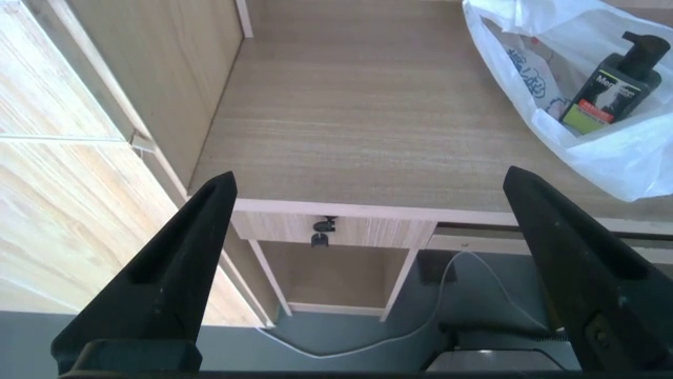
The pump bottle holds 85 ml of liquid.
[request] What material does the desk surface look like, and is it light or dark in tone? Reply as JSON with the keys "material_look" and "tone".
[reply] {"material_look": "wood", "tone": "light"}
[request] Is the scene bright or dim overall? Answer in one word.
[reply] Bright
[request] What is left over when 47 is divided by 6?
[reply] A remainder of 5
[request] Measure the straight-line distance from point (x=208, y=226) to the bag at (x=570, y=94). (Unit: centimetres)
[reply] 53.3
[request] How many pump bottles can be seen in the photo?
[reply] There is one pump bottle in the photo.
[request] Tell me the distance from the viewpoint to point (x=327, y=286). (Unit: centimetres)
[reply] 94.2
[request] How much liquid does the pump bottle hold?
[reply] The pump bottle holds 85 ml of liquid.
